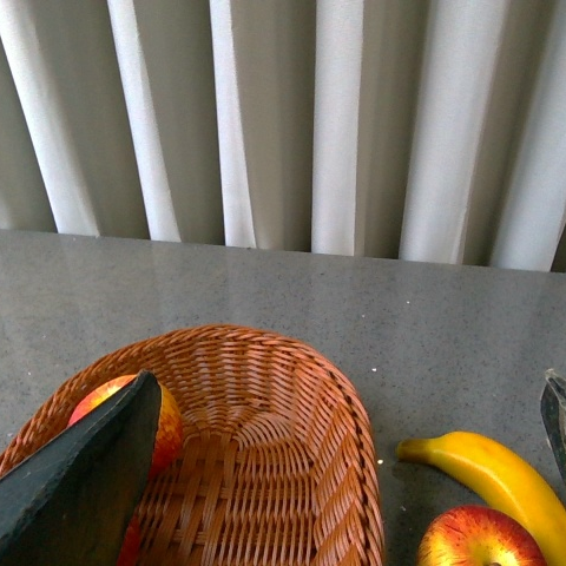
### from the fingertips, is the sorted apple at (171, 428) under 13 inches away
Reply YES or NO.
YES.

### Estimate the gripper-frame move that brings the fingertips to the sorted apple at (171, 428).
3.9 inches to the left; 6.8 inches down; 6.0 inches forward.

